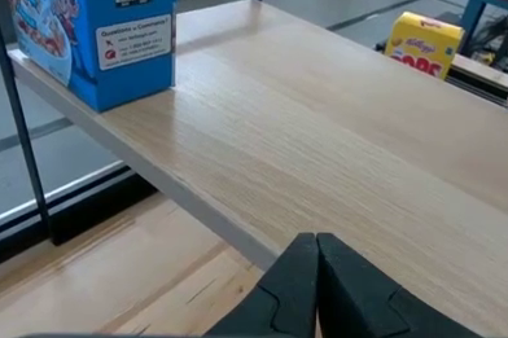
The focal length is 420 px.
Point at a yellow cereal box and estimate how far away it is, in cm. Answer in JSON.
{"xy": [424, 40], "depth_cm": 44.9}
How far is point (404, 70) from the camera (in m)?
0.281
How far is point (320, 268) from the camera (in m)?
0.086
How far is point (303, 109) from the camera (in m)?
0.217
